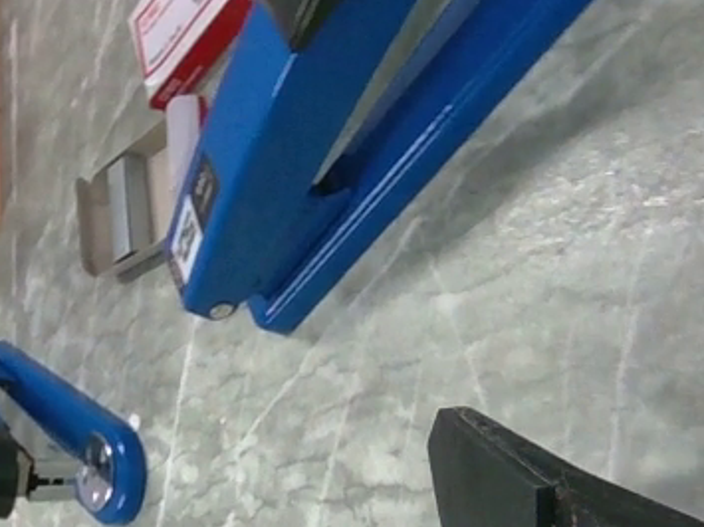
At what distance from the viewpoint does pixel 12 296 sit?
39.3cm

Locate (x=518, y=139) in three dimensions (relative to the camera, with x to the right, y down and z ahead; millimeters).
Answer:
(34, -26, 189)

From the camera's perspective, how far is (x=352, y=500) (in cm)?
21.3

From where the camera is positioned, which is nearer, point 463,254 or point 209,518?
point 463,254

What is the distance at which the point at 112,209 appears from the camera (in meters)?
0.30

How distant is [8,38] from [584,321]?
14.08 inches

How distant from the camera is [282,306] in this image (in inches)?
8.98

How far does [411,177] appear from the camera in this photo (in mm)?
203

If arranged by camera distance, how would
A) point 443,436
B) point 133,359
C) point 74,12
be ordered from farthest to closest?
1. point 74,12
2. point 133,359
3. point 443,436

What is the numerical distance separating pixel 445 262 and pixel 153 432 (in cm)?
13.7

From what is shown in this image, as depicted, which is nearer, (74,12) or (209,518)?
(209,518)

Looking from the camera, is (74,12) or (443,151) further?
(74,12)

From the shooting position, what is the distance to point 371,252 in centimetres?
21.7

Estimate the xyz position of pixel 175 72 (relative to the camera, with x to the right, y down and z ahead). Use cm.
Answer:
(-5.8, -6.2, 27.7)

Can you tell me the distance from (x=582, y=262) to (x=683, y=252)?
0.065 feet

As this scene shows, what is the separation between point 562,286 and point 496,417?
0.03 m

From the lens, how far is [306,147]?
0.19m

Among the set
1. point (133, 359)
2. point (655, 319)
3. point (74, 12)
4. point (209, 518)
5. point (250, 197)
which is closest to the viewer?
point (655, 319)

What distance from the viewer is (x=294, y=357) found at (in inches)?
9.26

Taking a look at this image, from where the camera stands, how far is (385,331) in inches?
8.34

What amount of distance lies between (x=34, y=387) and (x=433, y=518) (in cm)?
20.9

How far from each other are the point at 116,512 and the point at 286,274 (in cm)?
12.3

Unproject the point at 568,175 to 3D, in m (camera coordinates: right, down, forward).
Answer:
(0.042, -0.017, 0.180)
